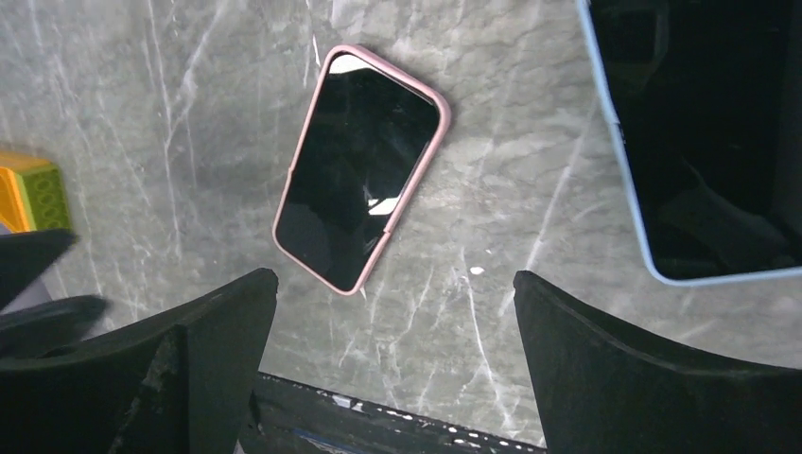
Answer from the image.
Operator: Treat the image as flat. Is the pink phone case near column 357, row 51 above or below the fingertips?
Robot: above
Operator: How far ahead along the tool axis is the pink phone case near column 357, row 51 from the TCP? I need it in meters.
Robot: 0.122 m
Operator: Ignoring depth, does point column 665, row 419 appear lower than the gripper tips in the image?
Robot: yes
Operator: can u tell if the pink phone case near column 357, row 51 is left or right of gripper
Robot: left
